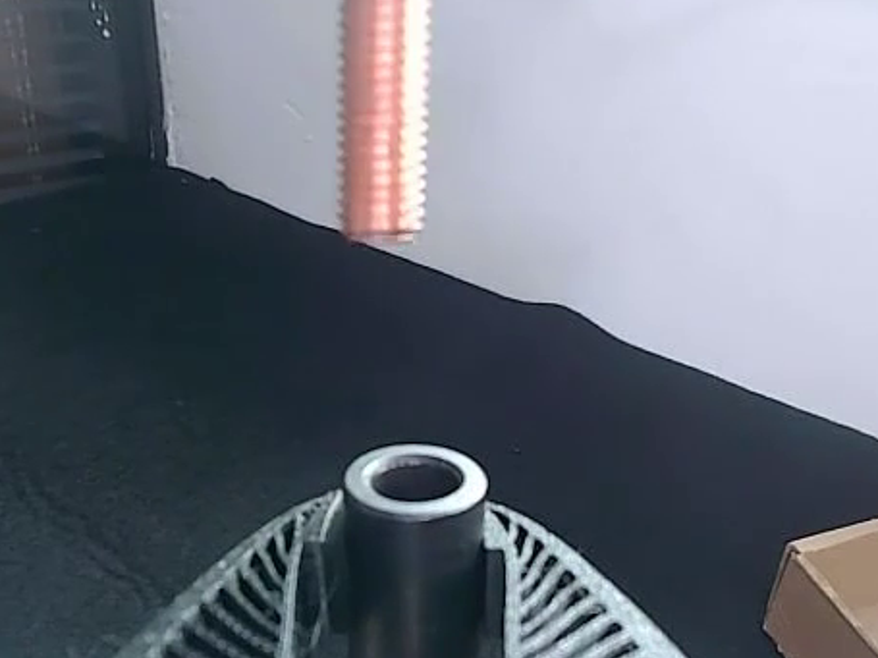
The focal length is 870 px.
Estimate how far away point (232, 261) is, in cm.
62.8
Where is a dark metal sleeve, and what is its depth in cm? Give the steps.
Position in the image: (398, 487)
Endpoints: (348, 587), (485, 587)
Size in the image = 485 - 348 = 137 px
True size ~ 1.9 cm
Depth = focal length * true size / size in the image = 870 * 1.9 / 137 = 12.1 cm
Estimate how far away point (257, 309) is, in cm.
56.2
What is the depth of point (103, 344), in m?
0.514
